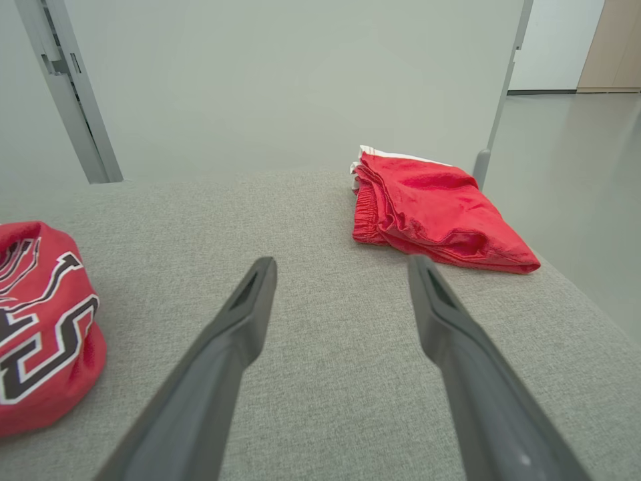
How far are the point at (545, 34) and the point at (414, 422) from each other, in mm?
About 3404 mm
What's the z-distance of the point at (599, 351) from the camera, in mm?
About 227 mm
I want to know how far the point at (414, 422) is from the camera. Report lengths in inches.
About 7.3 in
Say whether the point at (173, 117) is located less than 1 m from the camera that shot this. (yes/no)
Yes
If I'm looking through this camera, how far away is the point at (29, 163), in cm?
About 69.4 cm
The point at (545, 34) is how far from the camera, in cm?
About 250.7 cm
